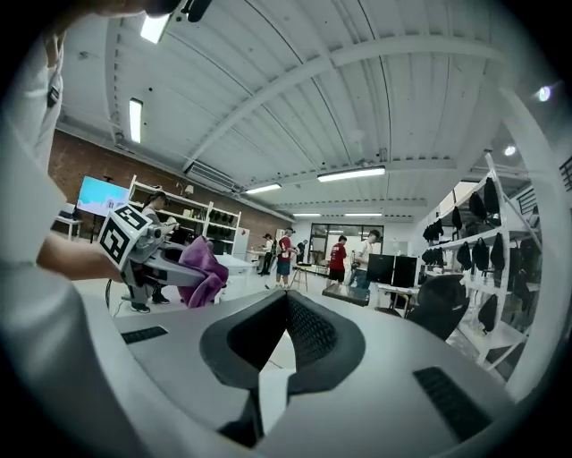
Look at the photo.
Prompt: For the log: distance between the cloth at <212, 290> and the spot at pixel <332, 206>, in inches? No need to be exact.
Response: 180 inches

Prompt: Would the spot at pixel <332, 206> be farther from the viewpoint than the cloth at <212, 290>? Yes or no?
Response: Yes

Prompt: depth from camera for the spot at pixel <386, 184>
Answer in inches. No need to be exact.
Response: 107 inches

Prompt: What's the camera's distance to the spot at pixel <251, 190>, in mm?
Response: 3561 millimetres

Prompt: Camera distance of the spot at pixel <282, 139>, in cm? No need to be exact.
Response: 205 centimetres

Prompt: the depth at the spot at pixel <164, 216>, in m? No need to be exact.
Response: 2.69 metres

